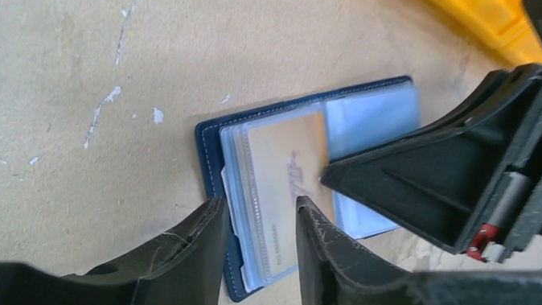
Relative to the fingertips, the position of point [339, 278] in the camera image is lower.
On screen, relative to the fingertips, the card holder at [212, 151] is higher.
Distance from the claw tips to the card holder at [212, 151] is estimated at 2 inches.
